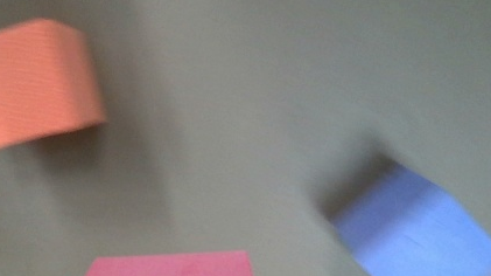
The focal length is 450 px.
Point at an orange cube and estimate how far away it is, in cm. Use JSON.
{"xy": [23, 77], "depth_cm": 24.1}
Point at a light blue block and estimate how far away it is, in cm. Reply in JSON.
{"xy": [412, 236], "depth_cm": 25.1}
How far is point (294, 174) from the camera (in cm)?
30.6
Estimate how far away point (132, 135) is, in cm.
30.6
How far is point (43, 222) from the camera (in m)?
0.324
